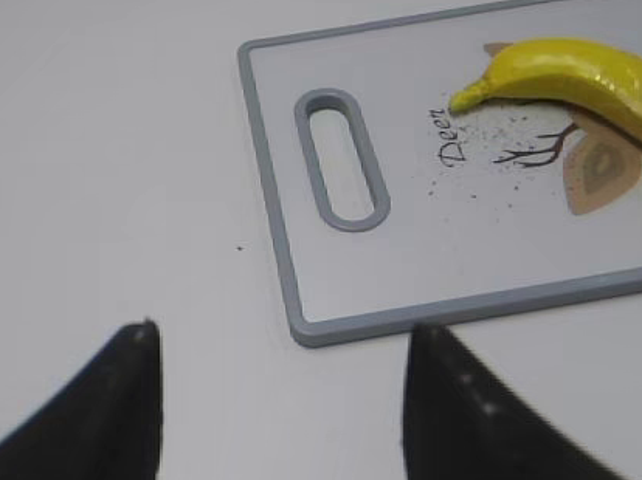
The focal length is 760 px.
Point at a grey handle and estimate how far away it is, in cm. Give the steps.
Position in the image: (321, 99)
Edge pixels: (308, 171), (373, 149)
Size in pixels = √((373 − 308)² + (171 − 149)²) = 69 px
True size ≈ 4.1 cm
Depth = focal length × true size / size in pixels = 760 × 4.1 / 69 = 45.2 cm
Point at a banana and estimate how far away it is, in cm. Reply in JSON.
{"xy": [600, 78], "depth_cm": 43.2}
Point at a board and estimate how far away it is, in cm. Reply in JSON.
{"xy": [510, 208], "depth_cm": 41.2}
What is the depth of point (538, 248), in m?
0.39
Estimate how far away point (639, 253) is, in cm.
38.9
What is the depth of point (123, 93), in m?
0.51
